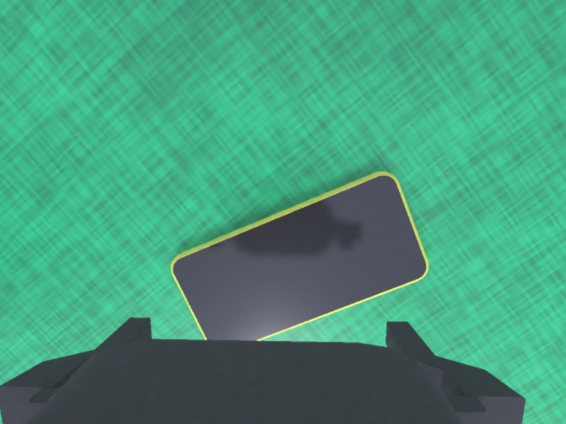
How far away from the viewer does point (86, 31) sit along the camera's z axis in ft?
0.676

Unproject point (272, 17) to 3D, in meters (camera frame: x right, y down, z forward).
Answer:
(-0.006, -0.114, 0.202)

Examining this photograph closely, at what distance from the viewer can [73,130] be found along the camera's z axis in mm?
217

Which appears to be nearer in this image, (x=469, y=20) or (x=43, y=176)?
(x=469, y=20)

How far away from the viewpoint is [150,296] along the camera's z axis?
0.236 m

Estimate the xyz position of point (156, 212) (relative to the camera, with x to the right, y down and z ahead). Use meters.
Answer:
(-0.083, 0.000, 0.225)

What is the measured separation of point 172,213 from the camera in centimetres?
22.5

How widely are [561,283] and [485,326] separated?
5.5 cm

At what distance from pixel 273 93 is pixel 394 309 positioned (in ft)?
0.532

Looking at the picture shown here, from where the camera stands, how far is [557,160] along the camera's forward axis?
21.2cm

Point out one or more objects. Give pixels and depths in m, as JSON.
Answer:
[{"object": "phone", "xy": [303, 261], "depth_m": 0.220}]

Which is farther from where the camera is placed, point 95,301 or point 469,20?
point 95,301

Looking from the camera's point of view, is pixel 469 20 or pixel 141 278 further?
pixel 141 278

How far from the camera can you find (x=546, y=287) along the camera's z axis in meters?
0.227

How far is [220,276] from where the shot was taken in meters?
0.223

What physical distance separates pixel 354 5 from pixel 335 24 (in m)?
0.014

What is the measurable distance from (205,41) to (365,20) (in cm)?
9.5

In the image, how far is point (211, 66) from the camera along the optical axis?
208 millimetres
